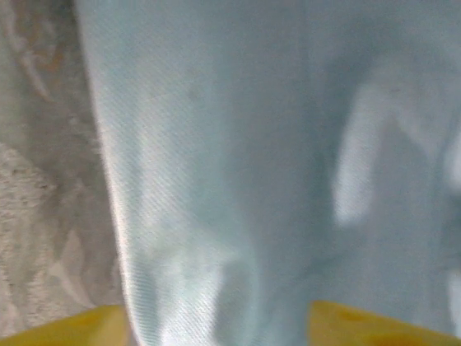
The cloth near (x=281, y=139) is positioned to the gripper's right.
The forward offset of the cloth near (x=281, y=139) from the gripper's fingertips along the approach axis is 5.8 cm.
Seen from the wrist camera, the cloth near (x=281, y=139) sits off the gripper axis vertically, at 3.7 cm up.
